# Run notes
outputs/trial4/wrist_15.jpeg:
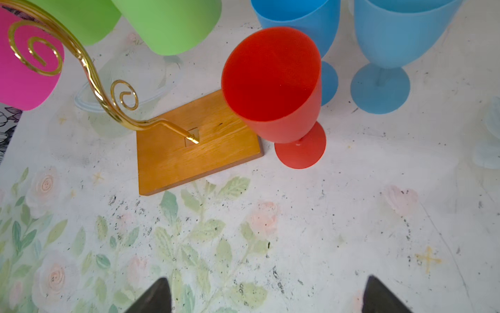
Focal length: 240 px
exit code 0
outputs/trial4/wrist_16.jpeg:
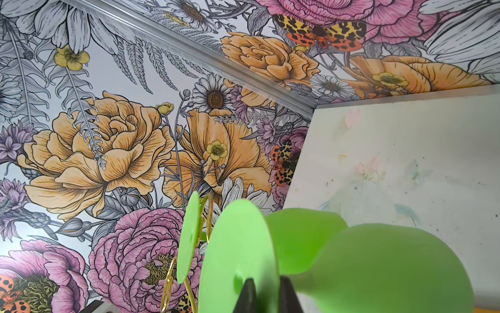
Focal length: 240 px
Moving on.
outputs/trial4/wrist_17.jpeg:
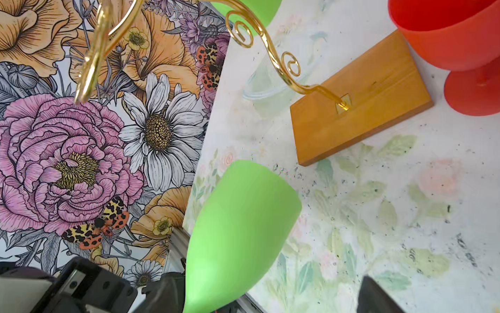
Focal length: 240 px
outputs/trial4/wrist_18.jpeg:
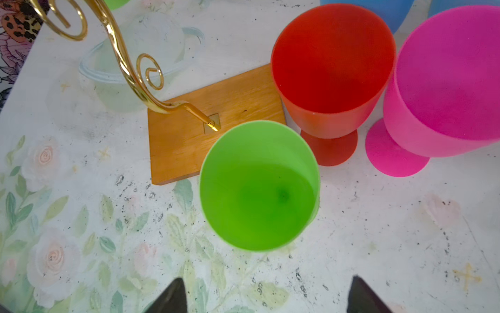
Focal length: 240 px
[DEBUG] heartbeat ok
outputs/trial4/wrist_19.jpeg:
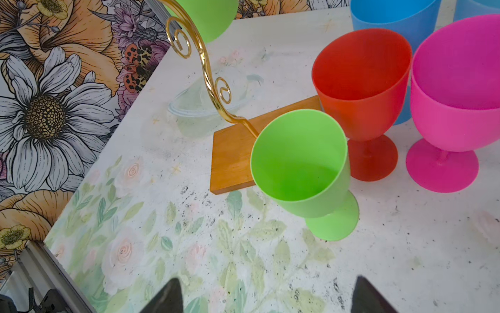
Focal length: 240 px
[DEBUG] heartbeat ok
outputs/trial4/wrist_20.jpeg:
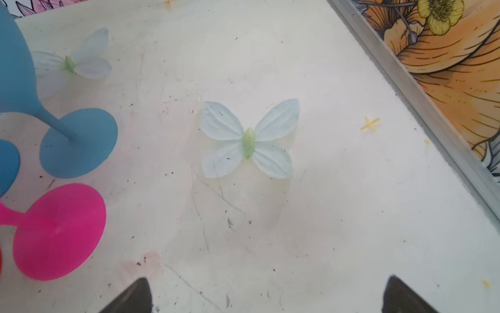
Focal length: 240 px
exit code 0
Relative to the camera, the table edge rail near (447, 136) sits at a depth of 9.4 in.
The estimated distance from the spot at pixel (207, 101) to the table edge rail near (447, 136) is 10.3 in.
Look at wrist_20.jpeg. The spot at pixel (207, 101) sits 10.2 in from the camera.
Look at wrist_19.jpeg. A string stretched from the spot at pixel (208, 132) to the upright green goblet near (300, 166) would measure 11.7 in.
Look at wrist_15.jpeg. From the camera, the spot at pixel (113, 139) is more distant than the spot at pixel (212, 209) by 4.4 in.
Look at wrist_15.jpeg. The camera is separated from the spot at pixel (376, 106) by 12.2 in.
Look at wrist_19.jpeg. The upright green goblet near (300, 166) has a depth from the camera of 10.3 in.
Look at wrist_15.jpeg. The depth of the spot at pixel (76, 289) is 16.6 in.
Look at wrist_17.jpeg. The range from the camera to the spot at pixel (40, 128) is 24.0 in.
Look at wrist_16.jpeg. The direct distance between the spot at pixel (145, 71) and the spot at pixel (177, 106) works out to 4.5 in.
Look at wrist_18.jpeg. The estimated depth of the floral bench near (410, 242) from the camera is 10.2 in.
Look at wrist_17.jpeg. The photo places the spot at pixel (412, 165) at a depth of 11.4 in.
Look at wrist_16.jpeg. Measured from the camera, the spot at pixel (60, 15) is 23.4 in away.
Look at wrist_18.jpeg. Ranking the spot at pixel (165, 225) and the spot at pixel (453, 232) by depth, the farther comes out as the spot at pixel (165, 225).
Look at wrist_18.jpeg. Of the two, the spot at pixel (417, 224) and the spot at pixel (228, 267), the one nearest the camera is the spot at pixel (417, 224).
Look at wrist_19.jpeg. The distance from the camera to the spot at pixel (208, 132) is 20.3 in.
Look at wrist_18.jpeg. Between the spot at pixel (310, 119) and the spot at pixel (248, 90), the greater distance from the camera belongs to the spot at pixel (248, 90).
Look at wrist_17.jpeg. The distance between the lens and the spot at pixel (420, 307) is 10.1 in.
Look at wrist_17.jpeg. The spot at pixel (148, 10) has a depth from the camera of 27.9 in.
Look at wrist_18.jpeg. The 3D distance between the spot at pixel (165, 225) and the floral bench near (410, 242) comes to 12.9 in.
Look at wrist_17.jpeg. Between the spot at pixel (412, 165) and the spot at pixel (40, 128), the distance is 30.9 in.
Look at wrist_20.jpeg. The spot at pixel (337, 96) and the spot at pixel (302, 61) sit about 2.3 in from each other.
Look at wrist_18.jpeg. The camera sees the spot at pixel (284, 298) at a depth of 11.4 in.
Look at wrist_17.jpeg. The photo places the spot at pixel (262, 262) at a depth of 7.1 in.
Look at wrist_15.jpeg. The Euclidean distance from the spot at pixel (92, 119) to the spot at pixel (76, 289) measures 11.7 in.
